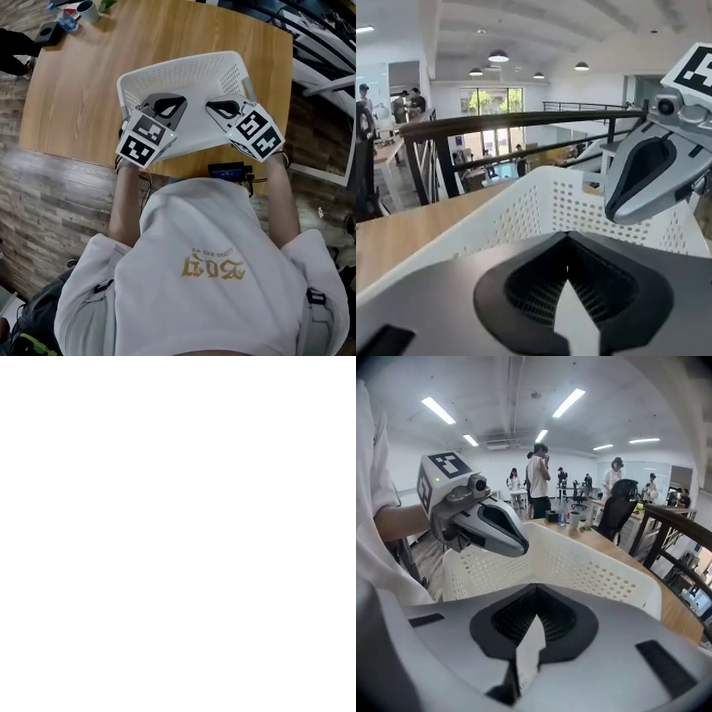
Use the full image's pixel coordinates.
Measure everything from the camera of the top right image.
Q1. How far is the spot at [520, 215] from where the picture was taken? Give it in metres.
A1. 0.303 metres

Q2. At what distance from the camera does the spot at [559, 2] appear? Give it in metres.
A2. 2.661 metres

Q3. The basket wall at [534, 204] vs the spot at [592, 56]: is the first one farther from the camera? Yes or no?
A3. no

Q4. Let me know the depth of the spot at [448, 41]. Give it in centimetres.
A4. 408.9 centimetres

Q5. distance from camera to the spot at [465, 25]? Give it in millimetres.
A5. 3384 millimetres

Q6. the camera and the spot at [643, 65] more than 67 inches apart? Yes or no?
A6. yes

